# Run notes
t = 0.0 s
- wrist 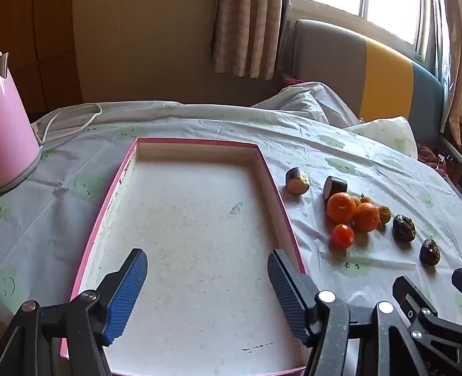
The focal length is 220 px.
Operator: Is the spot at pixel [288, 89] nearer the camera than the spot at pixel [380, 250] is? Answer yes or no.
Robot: No
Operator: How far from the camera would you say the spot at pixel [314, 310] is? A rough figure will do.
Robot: 69 millimetres
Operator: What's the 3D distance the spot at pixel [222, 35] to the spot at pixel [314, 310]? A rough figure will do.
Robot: 1169 millimetres
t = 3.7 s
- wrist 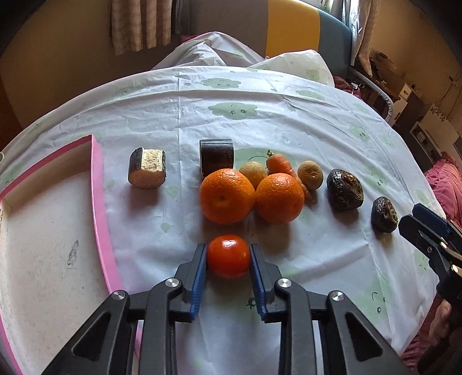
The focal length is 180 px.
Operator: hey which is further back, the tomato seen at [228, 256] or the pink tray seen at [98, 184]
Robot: The pink tray
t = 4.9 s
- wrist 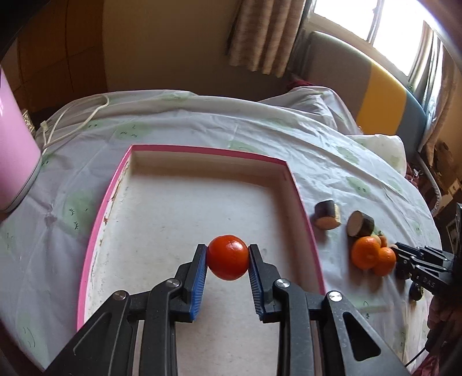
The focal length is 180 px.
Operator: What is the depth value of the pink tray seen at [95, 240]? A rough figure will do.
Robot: 113 millimetres
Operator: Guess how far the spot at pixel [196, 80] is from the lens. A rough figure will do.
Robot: 979 millimetres
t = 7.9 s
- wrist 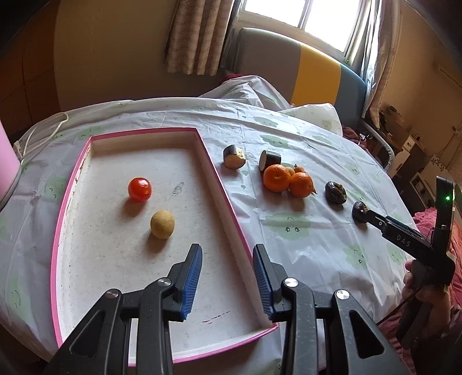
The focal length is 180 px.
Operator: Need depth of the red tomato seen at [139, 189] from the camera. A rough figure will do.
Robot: 181 millimetres
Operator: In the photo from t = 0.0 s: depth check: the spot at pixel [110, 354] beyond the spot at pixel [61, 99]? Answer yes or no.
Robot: No
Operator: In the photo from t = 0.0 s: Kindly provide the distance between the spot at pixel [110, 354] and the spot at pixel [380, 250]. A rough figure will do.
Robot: 320 millimetres
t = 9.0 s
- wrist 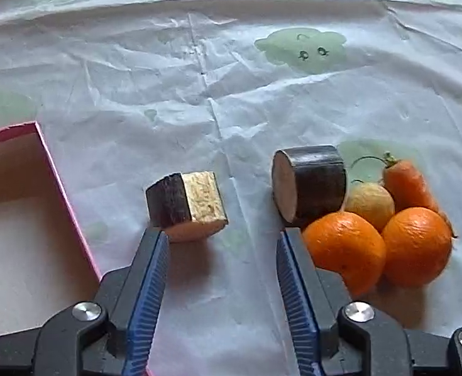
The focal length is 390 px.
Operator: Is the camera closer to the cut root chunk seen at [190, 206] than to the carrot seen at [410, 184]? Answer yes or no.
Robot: Yes
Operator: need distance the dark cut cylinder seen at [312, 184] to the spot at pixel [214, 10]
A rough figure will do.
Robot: 157 millimetres
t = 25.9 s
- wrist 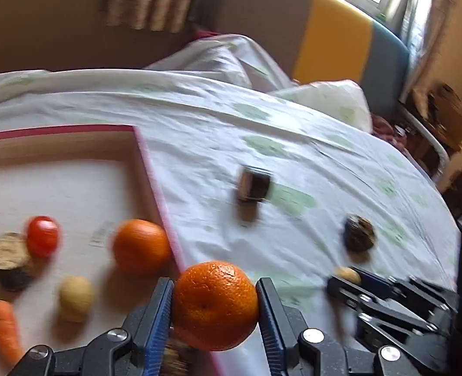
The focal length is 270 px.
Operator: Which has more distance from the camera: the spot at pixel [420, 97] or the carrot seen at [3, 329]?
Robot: The spot at pixel [420, 97]
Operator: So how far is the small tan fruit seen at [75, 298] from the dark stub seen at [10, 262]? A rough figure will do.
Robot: 51 millimetres
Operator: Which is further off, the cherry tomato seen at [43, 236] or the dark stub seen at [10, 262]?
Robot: The cherry tomato
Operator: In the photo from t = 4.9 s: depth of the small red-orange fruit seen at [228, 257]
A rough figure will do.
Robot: 105 millimetres
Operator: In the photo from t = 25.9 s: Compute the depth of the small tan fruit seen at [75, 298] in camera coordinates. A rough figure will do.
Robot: 126 millimetres
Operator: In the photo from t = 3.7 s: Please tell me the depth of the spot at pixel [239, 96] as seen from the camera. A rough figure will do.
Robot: 252 millimetres
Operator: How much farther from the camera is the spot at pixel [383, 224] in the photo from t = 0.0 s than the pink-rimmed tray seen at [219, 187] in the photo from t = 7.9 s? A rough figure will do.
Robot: 68 millimetres
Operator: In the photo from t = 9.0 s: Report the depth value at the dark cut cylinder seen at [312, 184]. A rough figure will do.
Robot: 171 millimetres
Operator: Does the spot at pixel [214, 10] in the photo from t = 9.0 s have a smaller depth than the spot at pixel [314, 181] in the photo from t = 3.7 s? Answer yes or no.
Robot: No
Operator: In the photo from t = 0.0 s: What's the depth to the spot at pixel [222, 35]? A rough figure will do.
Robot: 917 millimetres
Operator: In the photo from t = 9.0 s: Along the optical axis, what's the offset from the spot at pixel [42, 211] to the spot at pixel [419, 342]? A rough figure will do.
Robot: -99 millimetres
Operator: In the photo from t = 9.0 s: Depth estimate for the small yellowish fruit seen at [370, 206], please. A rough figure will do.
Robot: 180 millimetres
